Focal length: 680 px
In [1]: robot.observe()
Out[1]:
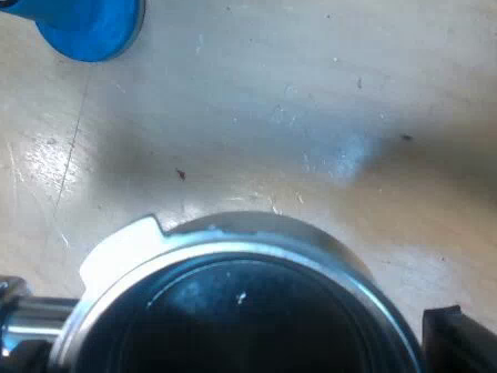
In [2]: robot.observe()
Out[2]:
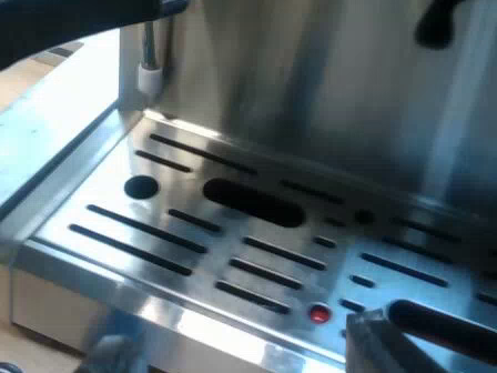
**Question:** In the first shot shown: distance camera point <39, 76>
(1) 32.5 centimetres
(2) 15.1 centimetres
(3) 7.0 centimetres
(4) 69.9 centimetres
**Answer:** 1

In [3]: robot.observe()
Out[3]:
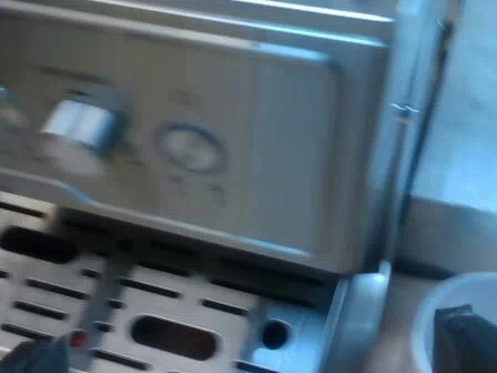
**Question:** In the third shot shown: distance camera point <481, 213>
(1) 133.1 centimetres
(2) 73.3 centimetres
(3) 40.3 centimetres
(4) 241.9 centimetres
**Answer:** 3

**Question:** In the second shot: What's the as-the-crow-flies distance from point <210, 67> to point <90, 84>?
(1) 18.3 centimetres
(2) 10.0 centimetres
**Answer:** 2

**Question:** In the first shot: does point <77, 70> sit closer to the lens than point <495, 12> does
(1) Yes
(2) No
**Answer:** 2

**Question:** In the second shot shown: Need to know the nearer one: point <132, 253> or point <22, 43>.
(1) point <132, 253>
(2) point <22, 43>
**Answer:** 2

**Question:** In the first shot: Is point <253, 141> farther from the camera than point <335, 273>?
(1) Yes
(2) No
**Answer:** 1

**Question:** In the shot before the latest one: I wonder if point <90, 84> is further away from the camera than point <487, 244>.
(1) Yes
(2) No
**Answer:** 1

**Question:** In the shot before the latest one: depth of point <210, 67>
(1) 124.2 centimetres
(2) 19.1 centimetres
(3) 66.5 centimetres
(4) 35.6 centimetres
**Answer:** 4

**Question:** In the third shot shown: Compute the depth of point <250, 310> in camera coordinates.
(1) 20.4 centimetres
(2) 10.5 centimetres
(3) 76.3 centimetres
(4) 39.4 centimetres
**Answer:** 4

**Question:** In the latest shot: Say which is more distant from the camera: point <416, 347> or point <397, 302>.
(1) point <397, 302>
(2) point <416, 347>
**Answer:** 1

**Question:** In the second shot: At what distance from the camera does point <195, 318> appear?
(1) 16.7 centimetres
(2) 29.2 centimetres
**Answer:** 2

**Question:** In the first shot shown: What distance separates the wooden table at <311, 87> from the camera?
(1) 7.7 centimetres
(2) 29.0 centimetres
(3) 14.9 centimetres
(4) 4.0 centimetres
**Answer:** 2

